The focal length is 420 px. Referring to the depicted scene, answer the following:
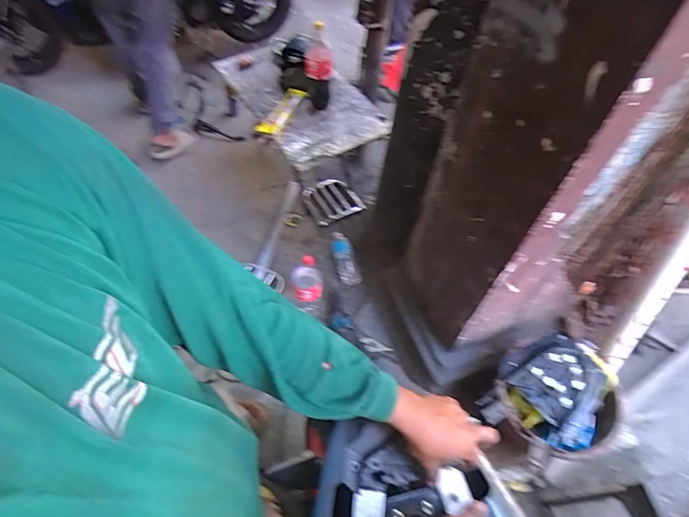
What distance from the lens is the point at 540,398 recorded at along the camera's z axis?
1262mm

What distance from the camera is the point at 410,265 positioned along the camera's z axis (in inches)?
64.89

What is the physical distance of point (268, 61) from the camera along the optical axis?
1.938m

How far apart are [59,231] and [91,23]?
8.187 feet

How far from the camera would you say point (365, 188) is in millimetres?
2137

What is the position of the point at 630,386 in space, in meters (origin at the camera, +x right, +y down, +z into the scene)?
(1.074, 0.480, 1.592)

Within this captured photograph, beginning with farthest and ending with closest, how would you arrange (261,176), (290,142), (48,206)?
(261,176), (290,142), (48,206)

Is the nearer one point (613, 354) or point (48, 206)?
point (48, 206)

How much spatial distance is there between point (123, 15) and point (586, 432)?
238.1cm

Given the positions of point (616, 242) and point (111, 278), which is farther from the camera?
point (616, 242)

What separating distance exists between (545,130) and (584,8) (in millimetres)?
208

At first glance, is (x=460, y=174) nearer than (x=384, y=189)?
Yes

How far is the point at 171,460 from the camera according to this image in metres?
0.303

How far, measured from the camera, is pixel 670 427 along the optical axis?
5.062ft

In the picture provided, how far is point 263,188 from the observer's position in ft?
6.696

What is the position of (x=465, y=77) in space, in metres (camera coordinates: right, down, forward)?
(0.305, -0.459, 1.071)

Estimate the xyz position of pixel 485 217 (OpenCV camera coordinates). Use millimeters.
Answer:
(364, -105, 1092)

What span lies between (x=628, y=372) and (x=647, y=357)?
0.541ft

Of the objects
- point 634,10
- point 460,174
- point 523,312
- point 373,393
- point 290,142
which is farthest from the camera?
point 290,142

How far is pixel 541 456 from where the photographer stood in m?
1.106

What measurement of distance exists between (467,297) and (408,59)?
2.369ft

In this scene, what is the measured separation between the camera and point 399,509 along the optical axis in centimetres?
57.2

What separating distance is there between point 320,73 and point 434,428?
151.1cm
